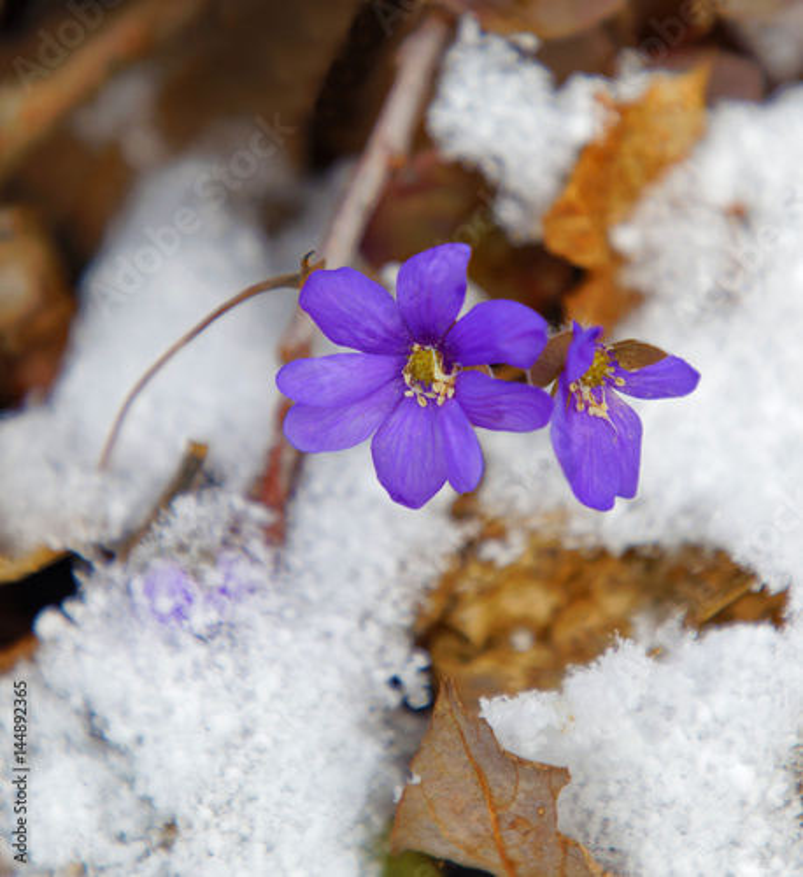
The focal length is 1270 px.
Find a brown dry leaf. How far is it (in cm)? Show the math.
Location: (568, 609)
Opposite edges: (418, 634), (782, 595)
Apparent size = √((782 − 418)² + (634 − 595)²) = 366 px
True size ≈ 3.6 cm
Depth = focal length × true size ÷ apparent size = 1270 × 3.6 ÷ 366 = 12.5 cm
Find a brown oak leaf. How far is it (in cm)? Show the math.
Location: (625, 165)
Opposite edges: (556, 253), (702, 67)
Apparent size = √((702 − 556)² + (253 − 67)²) = 236 px
True size ≈ 2.6 cm
Depth = focal length × true size ÷ apparent size = 1270 × 2.6 ÷ 236 = 14.0 cm
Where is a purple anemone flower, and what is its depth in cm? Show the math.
Location: (414, 374)
Opposite edges: (277, 374), (547, 395)
Apparent size = √((547 − 277)² + (395 − 374)²) = 271 px
True size ≈ 2.3 cm
Depth = focal length × true size ÷ apparent size = 1270 × 2.3 ÷ 271 = 10.8 cm
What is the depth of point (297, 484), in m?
0.13
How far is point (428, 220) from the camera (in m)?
0.14
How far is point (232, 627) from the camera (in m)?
0.12
